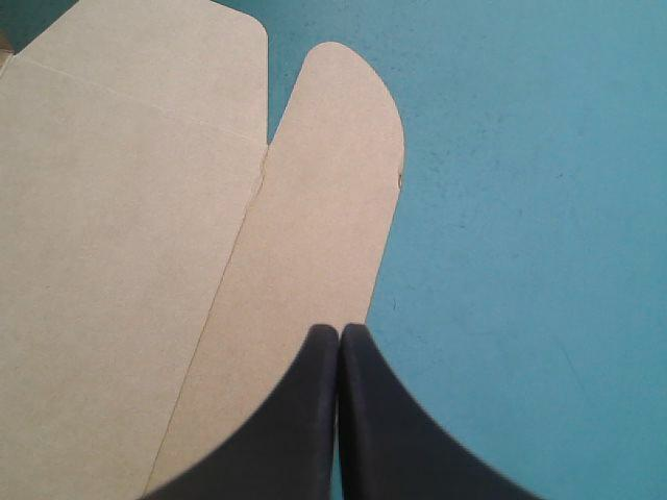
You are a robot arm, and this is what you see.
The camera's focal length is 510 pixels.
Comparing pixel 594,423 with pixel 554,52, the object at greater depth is pixel 554,52.
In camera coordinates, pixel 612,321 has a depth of 0.347 m.
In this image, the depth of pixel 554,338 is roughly 0.343 m.
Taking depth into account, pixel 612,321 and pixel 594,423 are 0.067 m apart.
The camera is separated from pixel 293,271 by 0.349 m.
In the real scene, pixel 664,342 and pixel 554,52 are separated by 0.225 m, point to point.
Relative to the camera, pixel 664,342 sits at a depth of 0.345 m.
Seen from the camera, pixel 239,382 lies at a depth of 0.324 m.
